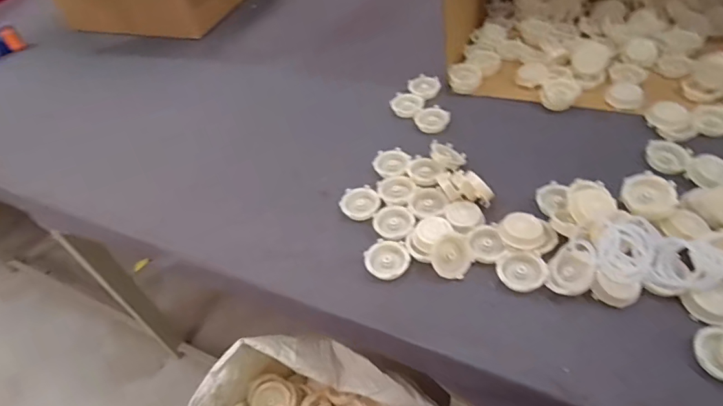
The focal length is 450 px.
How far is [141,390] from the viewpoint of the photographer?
1.267 meters

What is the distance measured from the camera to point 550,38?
0.898 metres

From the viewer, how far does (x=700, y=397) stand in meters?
0.456

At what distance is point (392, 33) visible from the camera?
54.65 inches

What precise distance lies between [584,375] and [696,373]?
11.3 centimetres

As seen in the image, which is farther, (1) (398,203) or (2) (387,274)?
(1) (398,203)

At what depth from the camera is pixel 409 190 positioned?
68.2 centimetres

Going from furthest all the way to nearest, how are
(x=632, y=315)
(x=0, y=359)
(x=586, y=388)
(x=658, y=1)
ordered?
(x=0, y=359)
(x=658, y=1)
(x=632, y=315)
(x=586, y=388)

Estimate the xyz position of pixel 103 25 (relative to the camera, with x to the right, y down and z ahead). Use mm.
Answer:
(-682, -470, 1190)

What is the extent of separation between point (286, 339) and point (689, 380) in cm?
50.3

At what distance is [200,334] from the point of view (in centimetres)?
138.4

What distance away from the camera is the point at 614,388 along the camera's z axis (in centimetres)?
47.0

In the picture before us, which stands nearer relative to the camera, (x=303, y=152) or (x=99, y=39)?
(x=303, y=152)

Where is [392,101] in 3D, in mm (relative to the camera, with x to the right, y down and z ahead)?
(57, -189, 835)

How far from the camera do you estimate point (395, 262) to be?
607 mm

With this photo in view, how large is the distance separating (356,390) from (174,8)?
3.186 ft

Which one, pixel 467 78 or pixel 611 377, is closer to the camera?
pixel 611 377

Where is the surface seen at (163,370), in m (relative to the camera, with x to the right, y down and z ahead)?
(-0.566, 0.479, 1.284)

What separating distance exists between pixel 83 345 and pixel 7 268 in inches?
21.79

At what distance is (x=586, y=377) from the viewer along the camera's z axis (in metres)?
0.479

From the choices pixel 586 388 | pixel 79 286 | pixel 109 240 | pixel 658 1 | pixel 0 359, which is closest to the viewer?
pixel 586 388

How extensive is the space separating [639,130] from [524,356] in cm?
47.7

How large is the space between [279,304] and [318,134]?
33.7 cm
